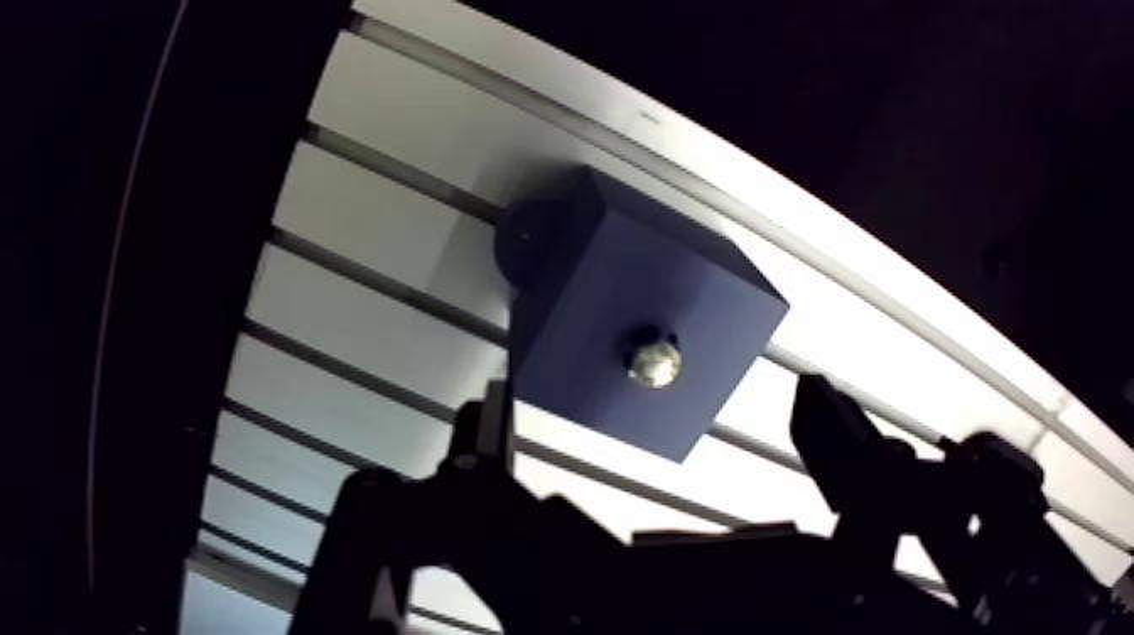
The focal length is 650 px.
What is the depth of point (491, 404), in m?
0.152
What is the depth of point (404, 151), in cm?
25.7
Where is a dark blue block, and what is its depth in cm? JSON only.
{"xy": [620, 269], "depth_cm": 20.7}
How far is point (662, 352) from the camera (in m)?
0.212
